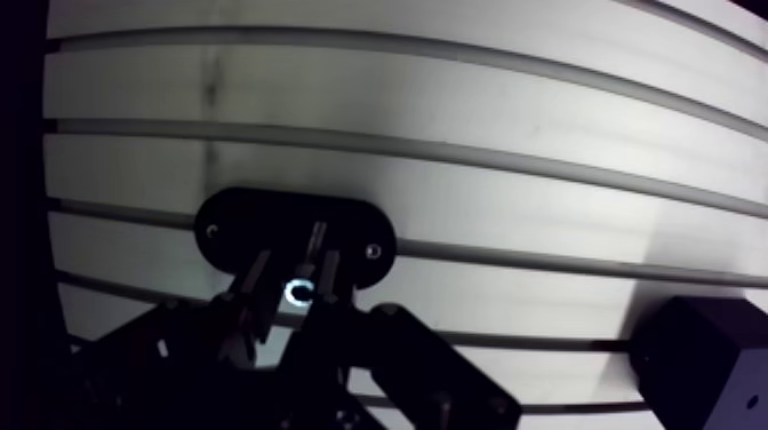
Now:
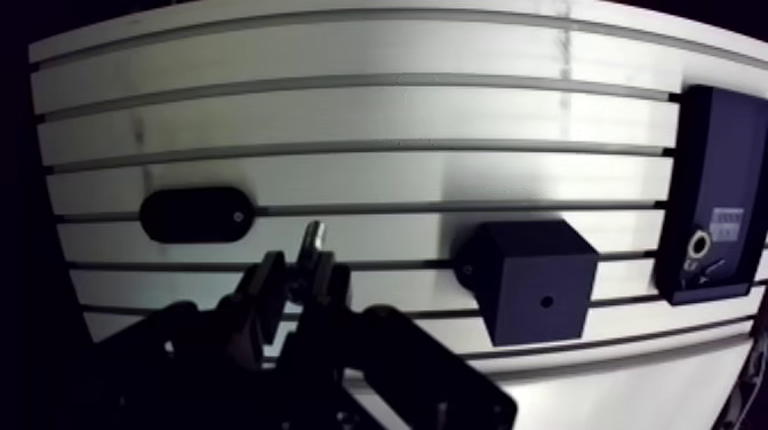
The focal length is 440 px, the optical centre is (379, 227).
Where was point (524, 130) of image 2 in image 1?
[737, 187]
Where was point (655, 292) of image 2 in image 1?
out of view
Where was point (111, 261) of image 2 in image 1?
[126, 283]
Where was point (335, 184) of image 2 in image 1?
[522, 222]
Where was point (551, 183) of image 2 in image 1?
[747, 255]
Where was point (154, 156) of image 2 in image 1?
[230, 129]
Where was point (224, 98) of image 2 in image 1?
[377, 57]
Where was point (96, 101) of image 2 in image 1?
[150, 26]
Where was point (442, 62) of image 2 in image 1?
[678, 80]
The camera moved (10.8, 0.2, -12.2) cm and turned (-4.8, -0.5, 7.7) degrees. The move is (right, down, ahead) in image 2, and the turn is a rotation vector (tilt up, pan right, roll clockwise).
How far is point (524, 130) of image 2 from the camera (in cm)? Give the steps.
Match in image 1: (737, 187)
Lens distortion: too large to triangulate
Depth by eye: about 32.2 cm
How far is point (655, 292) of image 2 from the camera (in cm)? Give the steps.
Match in image 1: out of view, so can't triangulate
Depth by eye: about 37.9 cm
